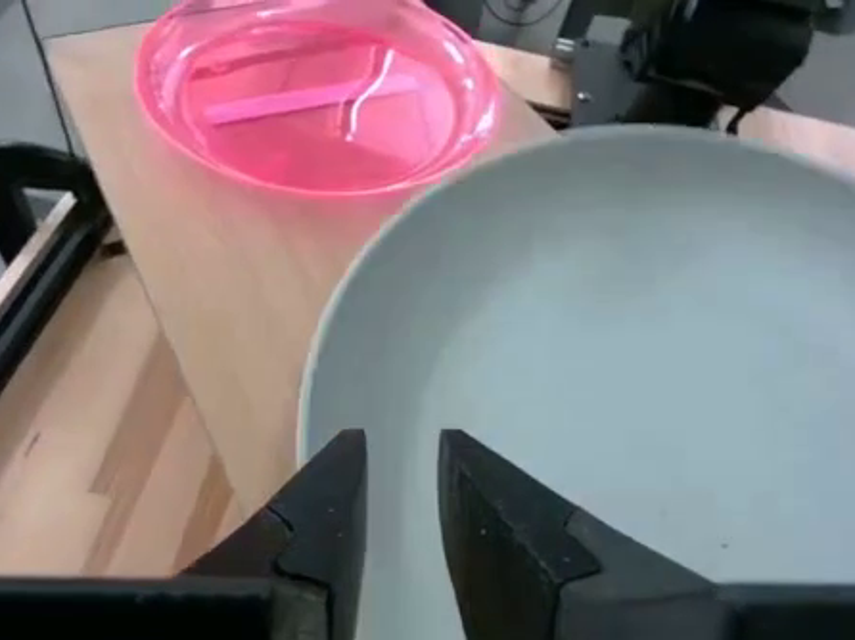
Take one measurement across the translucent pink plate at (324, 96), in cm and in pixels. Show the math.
Real size ≈ 15.1 cm
Edges: (138, 97), (495, 97)
Size in the image = 495 − 138 = 357 px
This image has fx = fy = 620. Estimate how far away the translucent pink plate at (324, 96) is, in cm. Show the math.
Depth = focal length × real size / size in the image = 620 × 15.1 / 357 = 26.2 cm
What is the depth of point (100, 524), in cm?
30.8
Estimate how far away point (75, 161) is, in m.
0.384
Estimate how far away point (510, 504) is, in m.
0.075
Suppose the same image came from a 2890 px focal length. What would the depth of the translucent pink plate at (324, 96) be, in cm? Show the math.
Depth = focal length × real size / size in the image = 2890 × 15.1 / 357 = 122.2 cm
